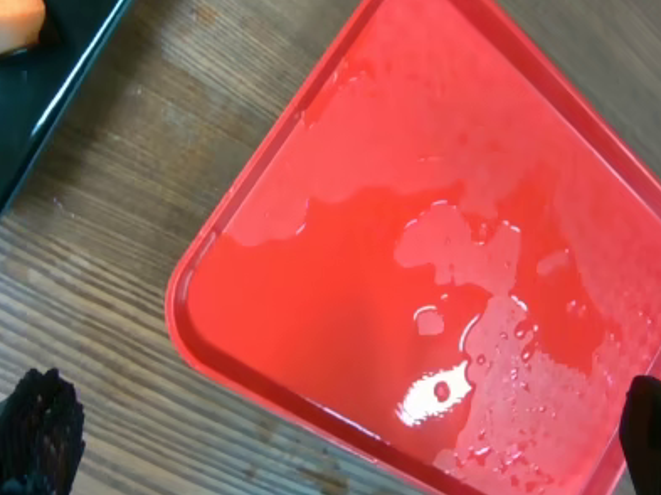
Looking at the image, how far left or right of the fingertips is the wet plate at [444, 270], in m? Roughly is fine.

0.07 right

Looking at this photo, what's the depth of the wet plate at [444, 270], in m? Roughly is fine.

0.38

